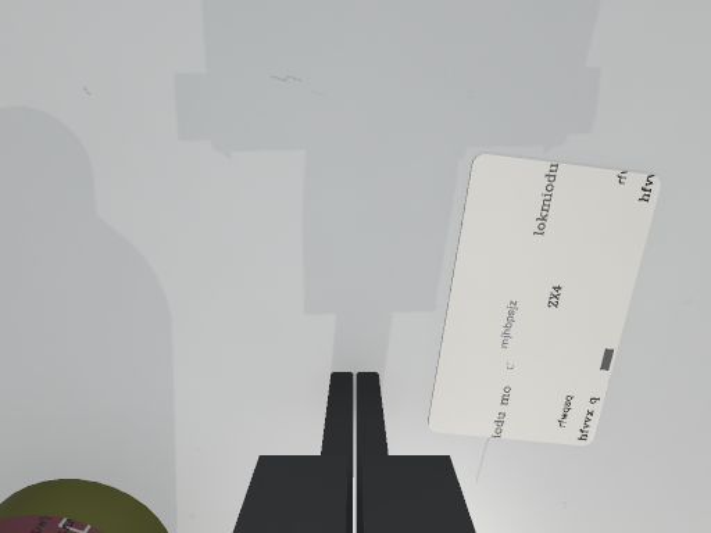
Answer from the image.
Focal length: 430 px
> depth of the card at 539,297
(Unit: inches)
5.0 in
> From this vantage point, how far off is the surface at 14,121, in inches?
4.5 in
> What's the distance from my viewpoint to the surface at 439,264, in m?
0.126 m
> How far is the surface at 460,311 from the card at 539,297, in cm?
2.4 cm
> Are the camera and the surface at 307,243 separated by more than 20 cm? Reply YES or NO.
NO
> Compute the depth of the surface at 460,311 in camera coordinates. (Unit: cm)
12.8 cm
